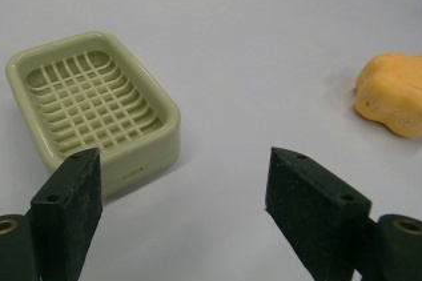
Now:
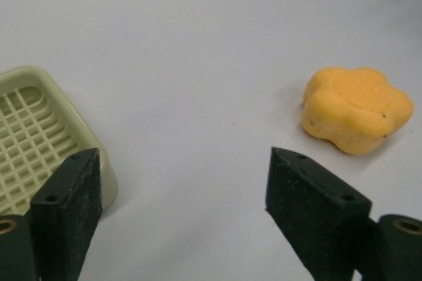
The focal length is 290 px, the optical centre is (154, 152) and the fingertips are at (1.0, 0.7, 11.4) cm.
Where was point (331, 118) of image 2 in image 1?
[390, 98]
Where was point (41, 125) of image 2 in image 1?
[110, 86]
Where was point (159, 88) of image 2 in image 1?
[214, 66]
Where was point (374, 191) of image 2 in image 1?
out of view
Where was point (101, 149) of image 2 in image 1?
[174, 109]
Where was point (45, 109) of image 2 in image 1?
[113, 72]
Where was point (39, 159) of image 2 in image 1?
[109, 114]
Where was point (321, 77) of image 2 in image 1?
[380, 61]
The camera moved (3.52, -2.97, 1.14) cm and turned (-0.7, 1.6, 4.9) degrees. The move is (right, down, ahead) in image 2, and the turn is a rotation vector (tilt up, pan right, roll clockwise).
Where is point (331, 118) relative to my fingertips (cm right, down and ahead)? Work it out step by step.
In image 1: (390, 98)
Lens distortion: small
Without the rotation = (390, 98) rotated by (0.7, -1.6, -4.9) degrees = (372, 76)
Shift in y = 76 - 118 = -42 px
Pixels from centre = 76 - 152 = -76 px
Depth = (focal length * move down - pixels from centre * move ahead) / shift = (290 * (-2.97) - (-76) * 1.14) / (-42) = (-861.3 - (-86.64)) / (-42) = -774.66 / (-42) = 18.4 cm
Right of the camera = (x - centre x) * depth / focal length = (331 - 154) * 18.4 / 290 = 11.2 cm
Down from the camera = (y - centre y) * depth / focal length = (118 - 152) * 18.4 / 290 = -2.2 cm
From the fingertips = (right, down, depth) - fingertips = (11.2, -2.2, 18.4) - (1.0, 0.7, 11.4) = (10.2, -2.9, 7.0) cm
Between the fingers? no
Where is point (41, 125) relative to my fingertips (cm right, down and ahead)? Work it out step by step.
In image 1: (110, 86)
Lens distortion: small
Without the rotation = (110, 86) rotated by (0.7, -1.6, -4.9) degrees = (96, 86)
Shift in x = 96 - 41 = 55 px
Pixels from centre = 96 - 154 = -58 px
Depth = (focal length * move right - pixels from centre * move ahead) / shift = (290 * 3.52 - (-58) * 1.14) / 55 = (1020.8 - (-66.12)) / 55 = 1086.92 / 55 = 19.8 cm
Right of the camera = (x - centre x) * depth / focal length = (41 - 154) * 19.8 / 290 = -7.7 cm
Down from the camera = (y - centre y) * depth / focal length = (125 - 152) * 19.8 / 290 = -1.8 cm
From the fingertips = (right, down, depth) - fingertips = (-7.7, -1.8, 19.8) - (1.0, 0.7, 11.4) = (-8.7, -2.5, 8.4) cm
Between the fingers? no
